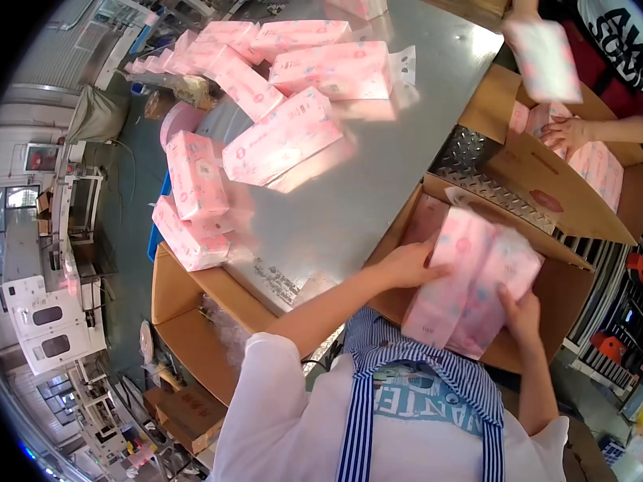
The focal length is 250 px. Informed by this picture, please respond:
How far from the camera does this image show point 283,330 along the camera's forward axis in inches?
14.00

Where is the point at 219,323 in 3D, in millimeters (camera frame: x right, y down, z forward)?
(-437, 337, 940)

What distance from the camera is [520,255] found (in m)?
0.284

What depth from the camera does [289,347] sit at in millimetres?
295

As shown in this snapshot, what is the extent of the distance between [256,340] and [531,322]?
41.6 cm

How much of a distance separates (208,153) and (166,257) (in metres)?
0.357

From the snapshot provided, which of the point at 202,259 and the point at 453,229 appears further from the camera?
the point at 202,259

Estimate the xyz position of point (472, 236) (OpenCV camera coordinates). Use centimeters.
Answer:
(24.0, -1.0, 34.3)

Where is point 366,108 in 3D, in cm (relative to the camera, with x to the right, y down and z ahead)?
(10.4, -33.3, 55.1)

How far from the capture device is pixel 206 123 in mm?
2074

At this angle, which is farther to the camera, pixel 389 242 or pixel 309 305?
pixel 389 242

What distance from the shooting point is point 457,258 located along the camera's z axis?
0.355 metres

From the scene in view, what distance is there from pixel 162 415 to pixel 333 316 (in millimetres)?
2725

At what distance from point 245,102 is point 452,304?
59.4cm

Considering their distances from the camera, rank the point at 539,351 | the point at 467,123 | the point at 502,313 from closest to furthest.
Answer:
the point at 539,351 < the point at 502,313 < the point at 467,123

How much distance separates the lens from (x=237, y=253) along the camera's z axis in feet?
2.210

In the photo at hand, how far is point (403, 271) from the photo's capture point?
376mm

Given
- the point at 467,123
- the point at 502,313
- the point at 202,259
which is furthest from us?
the point at 202,259

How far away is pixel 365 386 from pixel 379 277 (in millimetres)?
175

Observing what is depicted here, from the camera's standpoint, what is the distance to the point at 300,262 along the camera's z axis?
601 millimetres

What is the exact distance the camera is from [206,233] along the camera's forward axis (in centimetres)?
60.4

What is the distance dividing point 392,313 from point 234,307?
1.211 ft

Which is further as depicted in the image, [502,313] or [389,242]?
[389,242]
